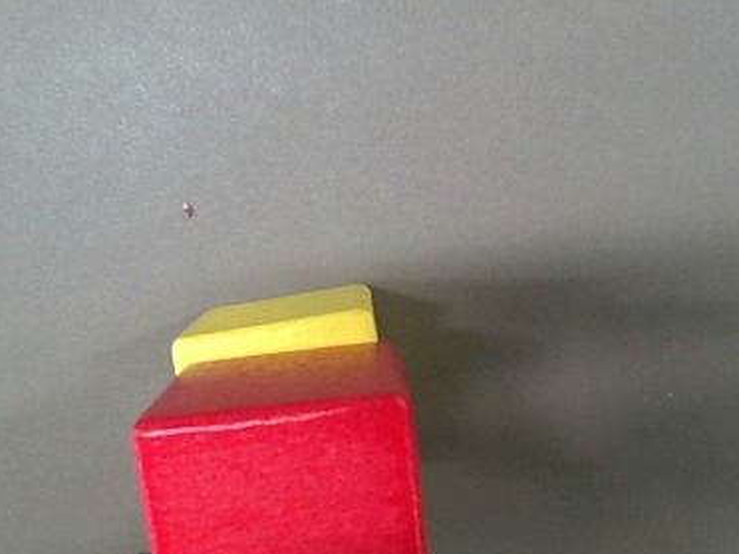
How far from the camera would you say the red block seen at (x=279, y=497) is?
13.6 cm
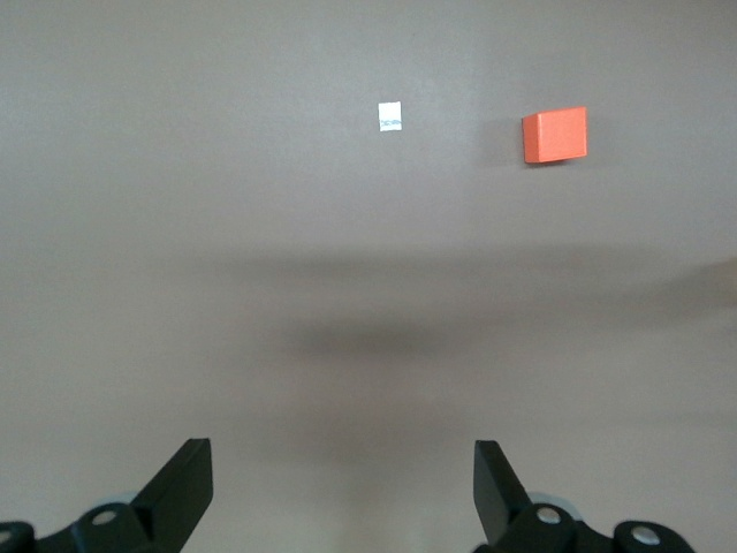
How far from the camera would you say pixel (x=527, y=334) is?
55.1 cm
